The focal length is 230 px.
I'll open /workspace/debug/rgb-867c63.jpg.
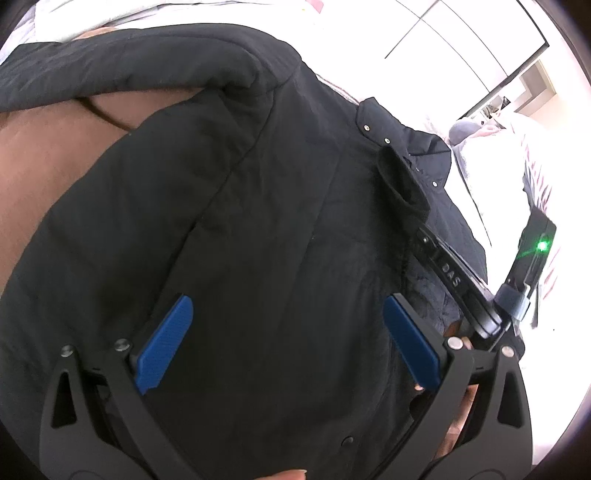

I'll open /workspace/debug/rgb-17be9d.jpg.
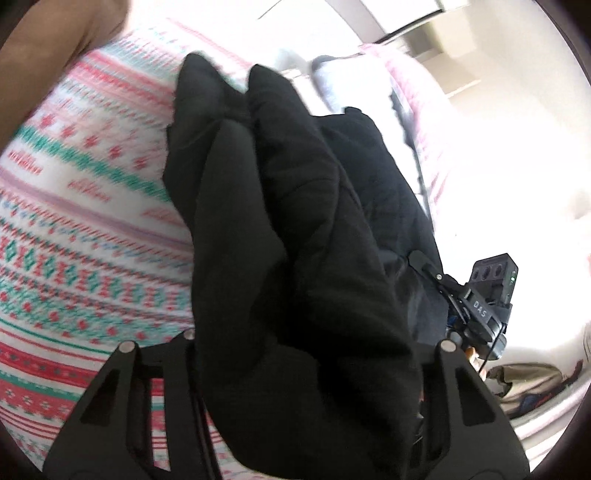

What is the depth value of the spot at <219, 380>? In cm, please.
Roughly 6.1 centimeters.

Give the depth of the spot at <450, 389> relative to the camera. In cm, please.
The depth is 4.9 centimeters.

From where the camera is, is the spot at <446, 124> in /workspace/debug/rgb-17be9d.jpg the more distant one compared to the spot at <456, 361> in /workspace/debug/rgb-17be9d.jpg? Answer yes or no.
yes

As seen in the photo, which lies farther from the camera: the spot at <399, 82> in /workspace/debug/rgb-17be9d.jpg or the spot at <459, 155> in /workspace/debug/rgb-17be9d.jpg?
I think the spot at <459, 155> in /workspace/debug/rgb-17be9d.jpg.

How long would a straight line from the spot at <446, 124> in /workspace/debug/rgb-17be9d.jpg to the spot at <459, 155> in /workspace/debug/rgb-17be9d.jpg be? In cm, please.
Around 11.6 centimeters.

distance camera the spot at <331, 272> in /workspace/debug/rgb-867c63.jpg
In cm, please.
Looks like 21.3 centimeters.

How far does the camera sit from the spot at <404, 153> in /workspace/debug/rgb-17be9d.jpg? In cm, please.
Looks like 58.3 centimeters.

